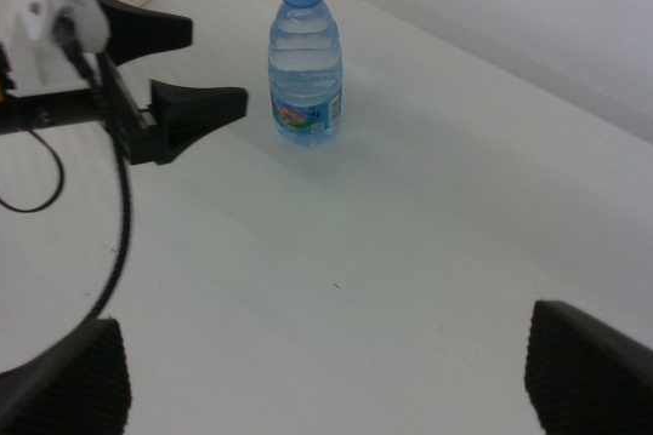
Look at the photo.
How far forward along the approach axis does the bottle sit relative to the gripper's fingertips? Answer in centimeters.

36.8

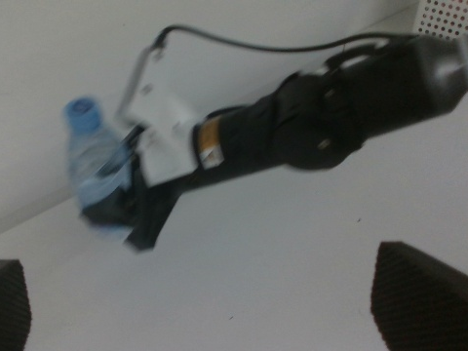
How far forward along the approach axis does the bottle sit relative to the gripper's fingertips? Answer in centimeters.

31.7

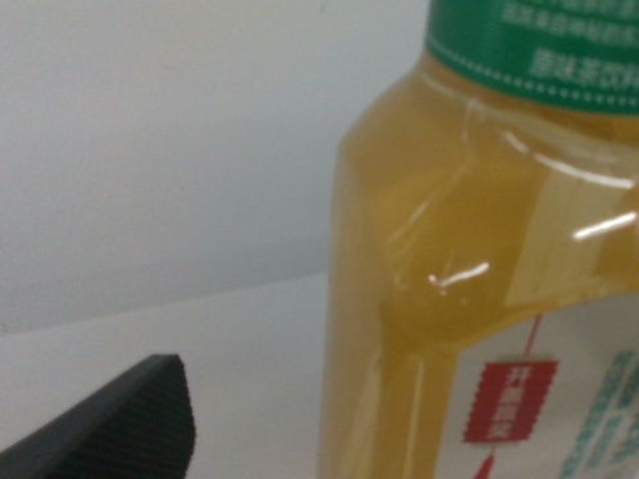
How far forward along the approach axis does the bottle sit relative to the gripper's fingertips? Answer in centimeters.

13.1

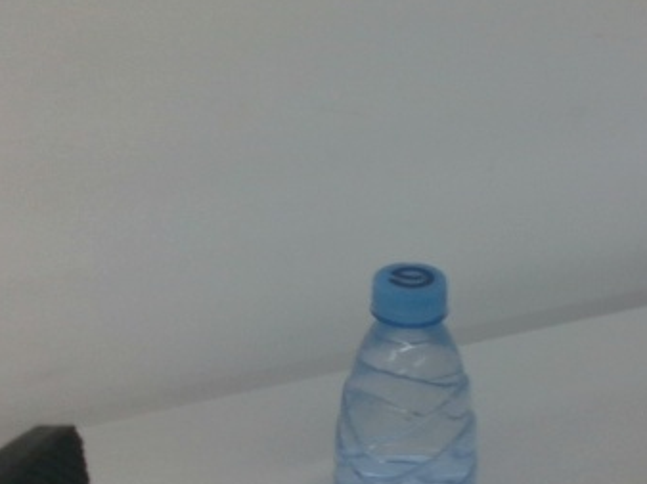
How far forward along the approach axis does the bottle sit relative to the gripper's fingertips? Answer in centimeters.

21.4

